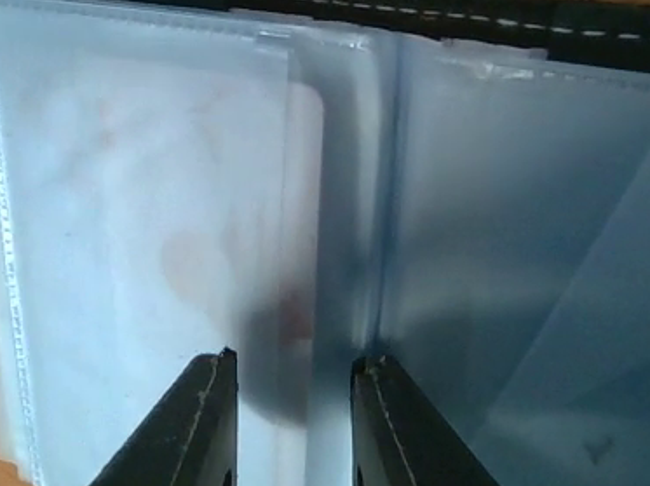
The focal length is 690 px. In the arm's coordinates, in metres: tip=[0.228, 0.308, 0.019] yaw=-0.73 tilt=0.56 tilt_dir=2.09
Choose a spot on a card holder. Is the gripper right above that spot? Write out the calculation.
Card holder: pixel (304, 171)
Going straight down, the gripper lands at: (294, 391)
Offset right in the image ≈ 0.002 m
Offset up in the image ≈ 0.032 m
Image right, in the arm's axes = (cos(yaw), sin(yaw)) = (cos(-0.73), sin(-0.73)) = (0.745, -0.667)
Image up, in the arm's axes = (-sin(yaw), cos(yaw)) = (0.667, 0.745)
Move = offset right × image right + offset up × image up = 0.002 × (0.745, -0.667) + 0.032 × (0.667, 0.745) = (0.023, 0.023) m
Goal = tip + move = (0.228, 0.308) + (0.023, 0.023) = (0.251, 0.331) m
Length of the move = √(0.023² + 0.023²) = 0.033 m
Lined up (within 0.02 m)? 0.033 ≥ 0.02, so no
